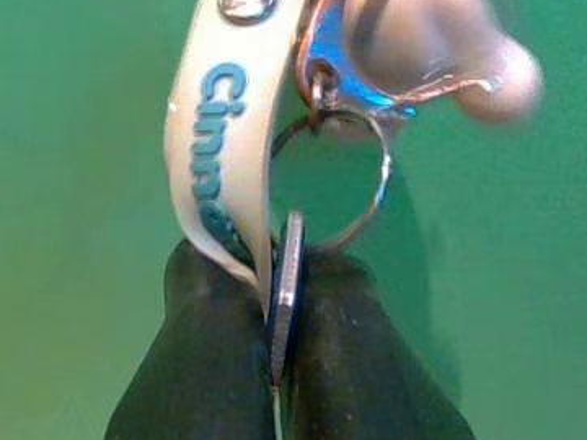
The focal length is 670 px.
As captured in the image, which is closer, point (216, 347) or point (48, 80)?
point (216, 347)

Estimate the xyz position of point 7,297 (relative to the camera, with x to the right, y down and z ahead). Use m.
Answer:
(-0.093, 0.025, 0.207)

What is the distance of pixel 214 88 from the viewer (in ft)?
0.283

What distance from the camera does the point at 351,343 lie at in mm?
72

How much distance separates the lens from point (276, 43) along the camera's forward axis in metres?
0.087

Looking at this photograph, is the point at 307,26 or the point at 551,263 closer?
the point at 307,26

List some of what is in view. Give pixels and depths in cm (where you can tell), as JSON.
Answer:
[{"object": "small white figurine charm", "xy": [336, 67]}, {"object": "green board", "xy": [13, 313], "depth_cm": 21.2}]

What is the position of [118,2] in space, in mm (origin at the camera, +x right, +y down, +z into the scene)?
(-41, -52, 153)

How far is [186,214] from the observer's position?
0.087 m

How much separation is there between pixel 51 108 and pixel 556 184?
0.485 ft

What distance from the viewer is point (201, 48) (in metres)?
0.089

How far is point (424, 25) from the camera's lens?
109 millimetres

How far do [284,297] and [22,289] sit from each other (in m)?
0.155

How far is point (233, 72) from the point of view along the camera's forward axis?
0.086 m

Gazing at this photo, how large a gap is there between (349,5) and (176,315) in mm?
57

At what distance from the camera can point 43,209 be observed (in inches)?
7.35

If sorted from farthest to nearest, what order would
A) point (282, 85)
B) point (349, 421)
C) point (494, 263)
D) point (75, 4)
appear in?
point (494, 263) → point (75, 4) → point (282, 85) → point (349, 421)
